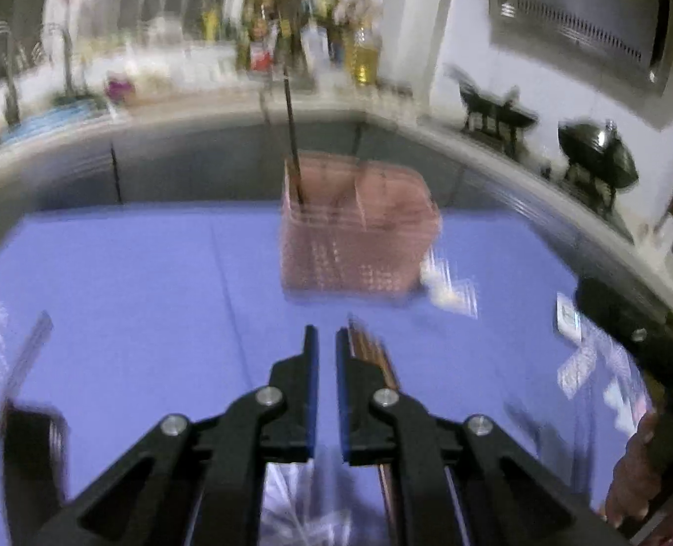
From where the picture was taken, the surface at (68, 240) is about 12.0 in away.
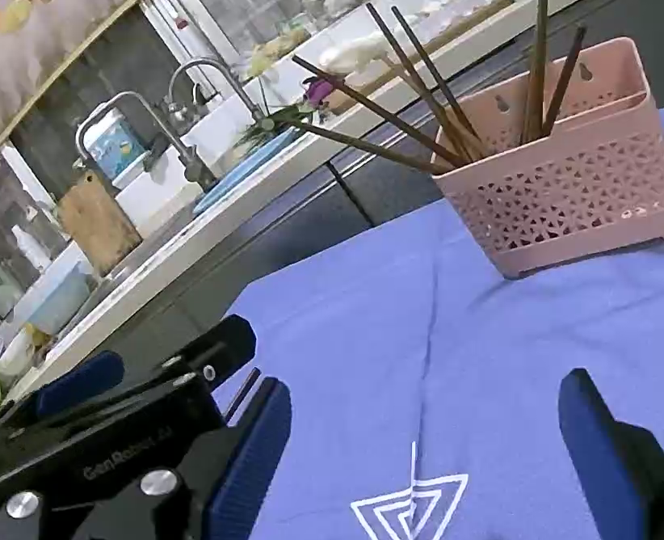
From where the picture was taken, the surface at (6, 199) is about 54.8 in away.
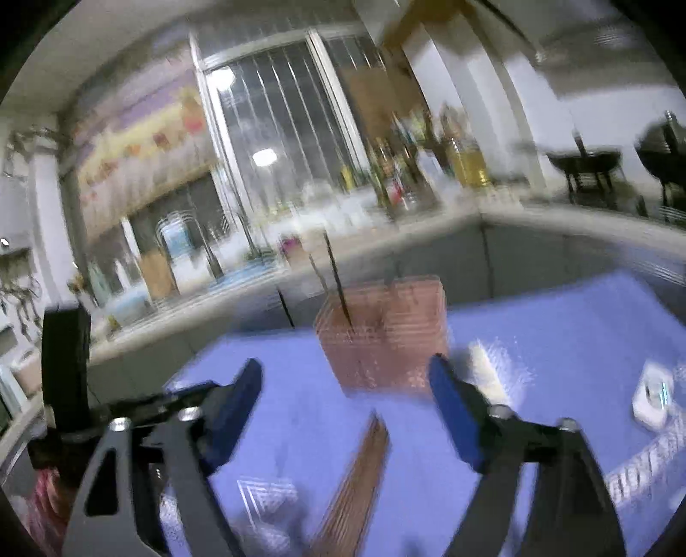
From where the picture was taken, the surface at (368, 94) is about 46.4 in away.
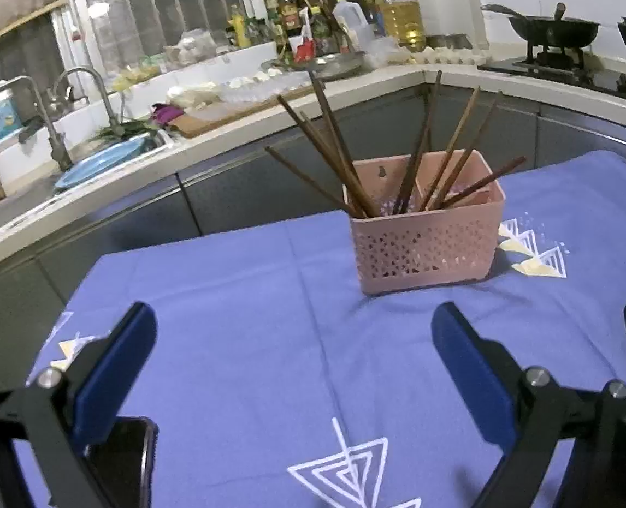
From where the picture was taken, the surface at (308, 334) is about 13.7 in away.
